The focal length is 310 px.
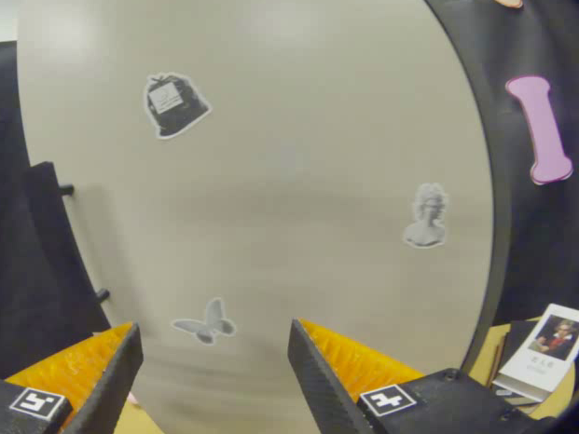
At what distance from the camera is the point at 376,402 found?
73 millimetres

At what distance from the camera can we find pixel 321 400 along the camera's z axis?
0.319 feet

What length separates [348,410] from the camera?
2.97 inches

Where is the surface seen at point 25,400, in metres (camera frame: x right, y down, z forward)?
(-0.069, 0.064, 0.043)

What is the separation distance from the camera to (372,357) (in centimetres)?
11.2

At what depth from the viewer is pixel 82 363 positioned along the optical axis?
0.082m

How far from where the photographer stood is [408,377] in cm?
9.3

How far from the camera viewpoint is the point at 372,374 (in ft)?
0.320

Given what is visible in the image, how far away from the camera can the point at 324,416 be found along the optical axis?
89 millimetres

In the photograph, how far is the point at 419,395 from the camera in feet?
0.242
